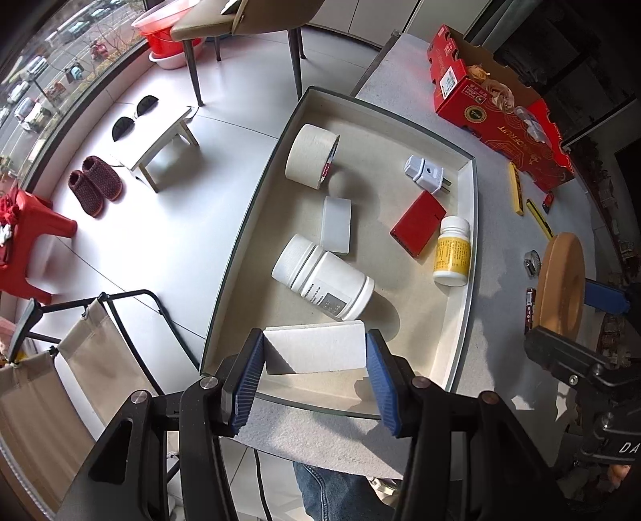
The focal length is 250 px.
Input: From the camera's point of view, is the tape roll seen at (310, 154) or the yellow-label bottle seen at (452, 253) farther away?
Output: the yellow-label bottle
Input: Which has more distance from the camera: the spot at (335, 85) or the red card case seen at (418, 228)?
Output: the spot at (335, 85)
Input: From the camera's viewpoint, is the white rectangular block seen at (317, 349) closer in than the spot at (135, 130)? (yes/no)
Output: yes
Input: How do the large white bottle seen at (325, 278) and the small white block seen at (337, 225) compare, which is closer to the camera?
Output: the large white bottle
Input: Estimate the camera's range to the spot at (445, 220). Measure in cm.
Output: 20.7 centimeters
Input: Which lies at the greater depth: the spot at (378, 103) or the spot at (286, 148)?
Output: the spot at (378, 103)
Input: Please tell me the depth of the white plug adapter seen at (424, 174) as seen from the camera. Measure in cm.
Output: 21.3 centimeters
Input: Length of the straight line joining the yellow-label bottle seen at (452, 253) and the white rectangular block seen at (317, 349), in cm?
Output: 15.6 centimeters
